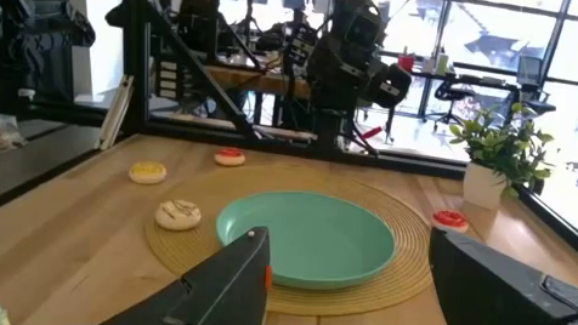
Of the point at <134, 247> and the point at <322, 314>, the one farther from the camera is the point at <134, 247>.
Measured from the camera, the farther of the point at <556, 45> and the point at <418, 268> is the point at <556, 45>.
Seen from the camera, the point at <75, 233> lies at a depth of 0.434 m.
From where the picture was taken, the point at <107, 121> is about 0.709 m away.
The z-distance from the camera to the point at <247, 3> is 3.269 m.
